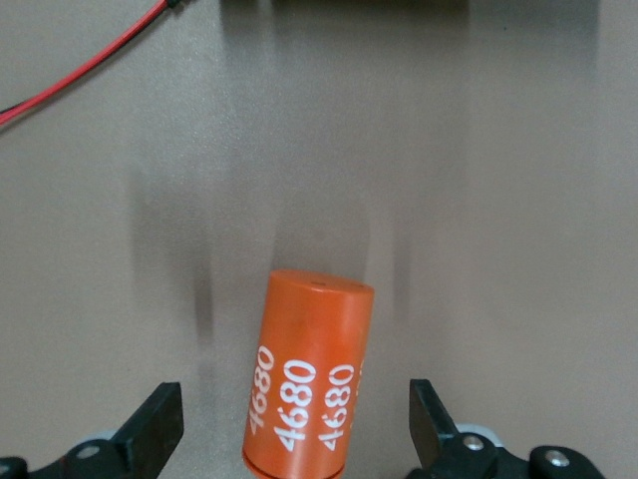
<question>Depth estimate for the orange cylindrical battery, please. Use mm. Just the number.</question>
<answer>146</answer>
